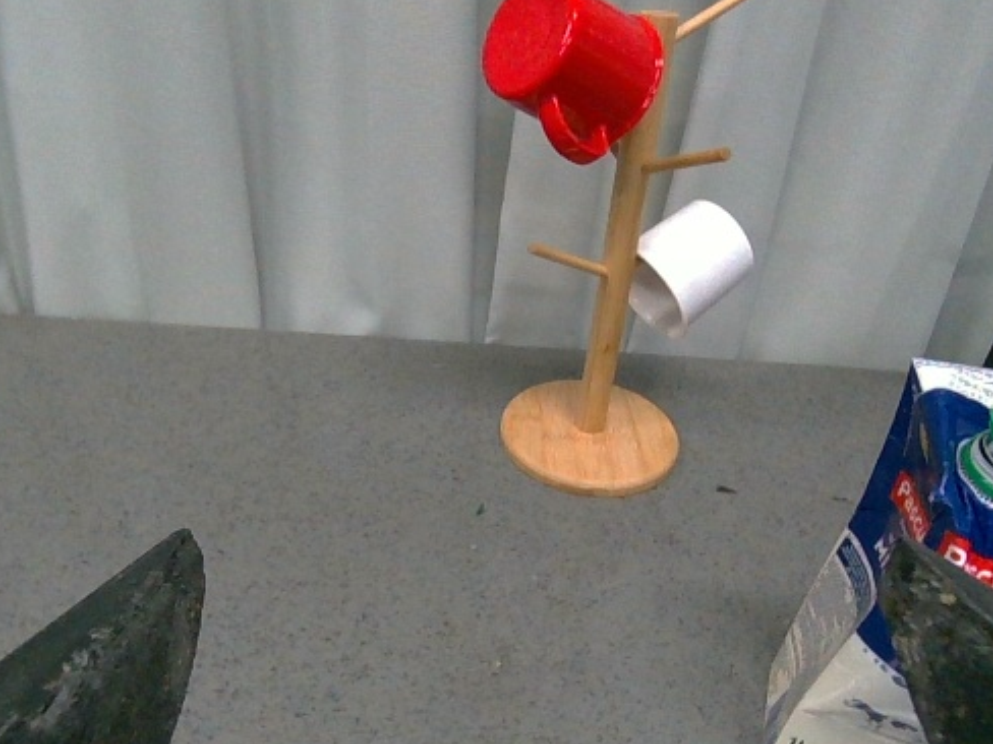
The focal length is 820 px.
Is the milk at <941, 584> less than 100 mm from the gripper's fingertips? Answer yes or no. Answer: Yes
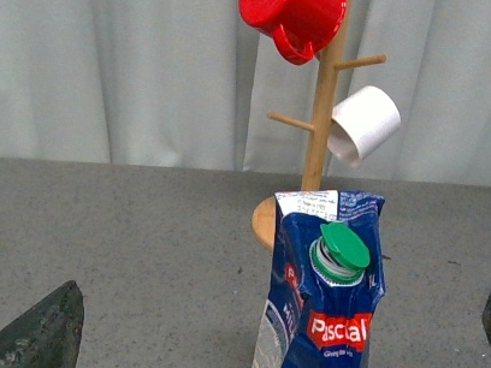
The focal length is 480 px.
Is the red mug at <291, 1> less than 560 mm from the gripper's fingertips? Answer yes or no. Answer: Yes
